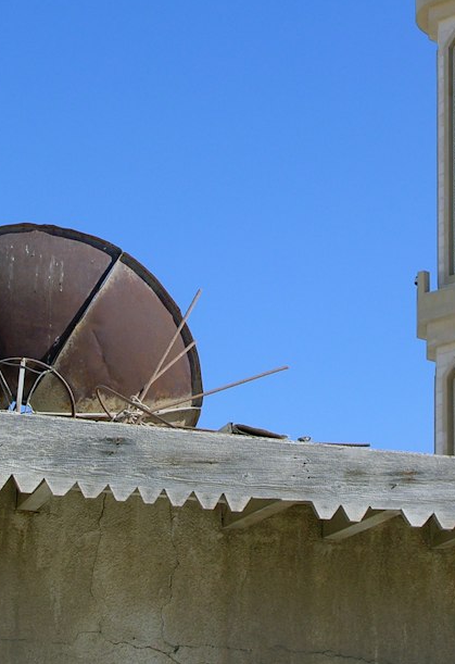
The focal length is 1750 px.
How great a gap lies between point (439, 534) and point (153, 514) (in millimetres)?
1202

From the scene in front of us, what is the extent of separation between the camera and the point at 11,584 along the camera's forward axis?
275 inches

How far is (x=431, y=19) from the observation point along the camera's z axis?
101ft

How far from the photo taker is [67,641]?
7003 mm

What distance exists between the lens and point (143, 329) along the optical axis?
856cm

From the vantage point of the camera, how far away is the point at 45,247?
28.1 ft

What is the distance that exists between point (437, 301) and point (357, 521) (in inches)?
932

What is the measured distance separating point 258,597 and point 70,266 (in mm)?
2096

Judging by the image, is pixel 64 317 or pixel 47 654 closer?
pixel 47 654

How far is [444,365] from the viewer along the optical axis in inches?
1195

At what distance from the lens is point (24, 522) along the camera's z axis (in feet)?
23.0

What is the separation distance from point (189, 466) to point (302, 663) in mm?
1153

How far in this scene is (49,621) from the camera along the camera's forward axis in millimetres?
6997

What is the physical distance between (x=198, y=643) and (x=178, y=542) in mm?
411

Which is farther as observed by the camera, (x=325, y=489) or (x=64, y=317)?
(x=64, y=317)

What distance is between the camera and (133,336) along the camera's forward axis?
334 inches

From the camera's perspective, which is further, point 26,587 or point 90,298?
point 90,298

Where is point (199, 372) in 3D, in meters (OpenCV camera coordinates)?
(-0.14, 0.20, 8.93)

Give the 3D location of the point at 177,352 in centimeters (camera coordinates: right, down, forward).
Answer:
(-25, 10, 875)

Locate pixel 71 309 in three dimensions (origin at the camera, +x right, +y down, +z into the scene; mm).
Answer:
(-749, -109, 8347)

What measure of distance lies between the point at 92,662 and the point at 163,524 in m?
0.62
